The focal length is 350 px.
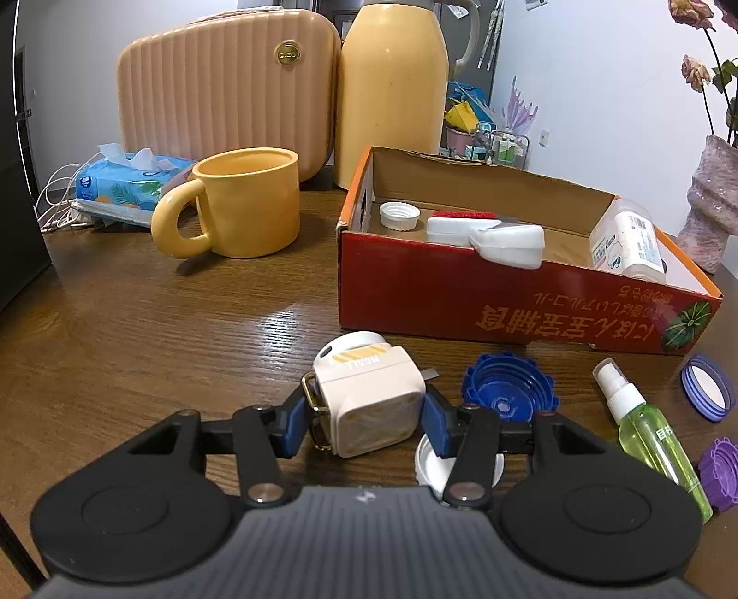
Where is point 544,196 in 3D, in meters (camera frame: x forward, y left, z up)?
(0.368, -0.216, 0.137)

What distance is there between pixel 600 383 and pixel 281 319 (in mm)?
218

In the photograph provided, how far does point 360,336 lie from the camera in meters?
0.16

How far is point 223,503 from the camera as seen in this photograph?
5.3 centimetres

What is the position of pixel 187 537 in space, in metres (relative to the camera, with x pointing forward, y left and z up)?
(0.042, 0.030, -0.038)

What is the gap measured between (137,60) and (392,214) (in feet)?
1.31

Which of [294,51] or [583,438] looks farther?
[294,51]

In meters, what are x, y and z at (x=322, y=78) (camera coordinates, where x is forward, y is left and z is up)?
(0.331, 0.053, 0.264)

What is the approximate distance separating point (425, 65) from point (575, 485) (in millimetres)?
416

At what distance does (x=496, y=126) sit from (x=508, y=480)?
7.709 ft

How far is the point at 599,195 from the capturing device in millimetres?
354

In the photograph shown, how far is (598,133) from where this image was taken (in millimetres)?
1028

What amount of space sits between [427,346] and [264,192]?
17.2 centimetres

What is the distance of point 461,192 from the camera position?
379 mm

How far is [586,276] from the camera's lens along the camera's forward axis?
6.96 inches

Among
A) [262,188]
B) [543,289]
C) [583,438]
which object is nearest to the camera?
[583,438]

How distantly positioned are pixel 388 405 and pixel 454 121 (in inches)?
106.64

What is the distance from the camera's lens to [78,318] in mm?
209

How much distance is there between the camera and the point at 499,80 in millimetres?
2136

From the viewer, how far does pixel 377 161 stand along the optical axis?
0.36m

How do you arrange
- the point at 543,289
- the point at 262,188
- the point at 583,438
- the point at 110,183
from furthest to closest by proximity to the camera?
the point at 110,183 > the point at 262,188 > the point at 543,289 > the point at 583,438

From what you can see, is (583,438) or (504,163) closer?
(583,438)

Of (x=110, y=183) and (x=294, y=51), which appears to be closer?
(x=110, y=183)
